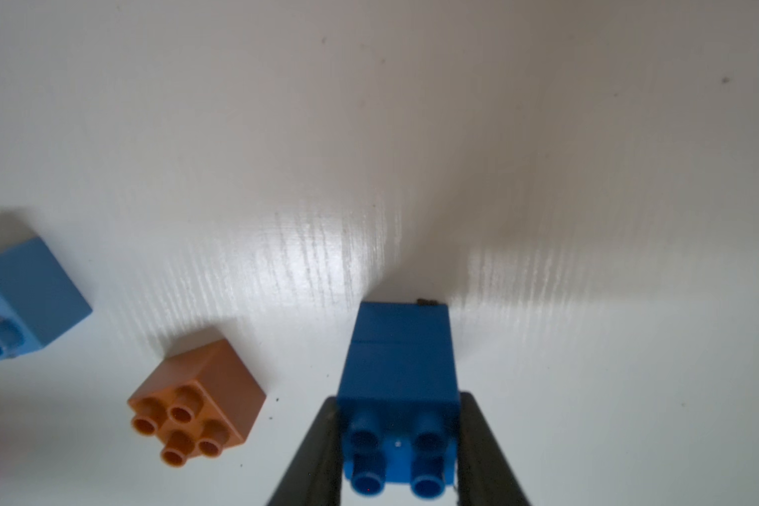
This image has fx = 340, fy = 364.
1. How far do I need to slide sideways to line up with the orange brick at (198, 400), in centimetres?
left: 6.8 centimetres
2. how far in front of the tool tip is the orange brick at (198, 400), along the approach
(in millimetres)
16 millimetres
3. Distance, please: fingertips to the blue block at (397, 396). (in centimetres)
1.9 centimetres
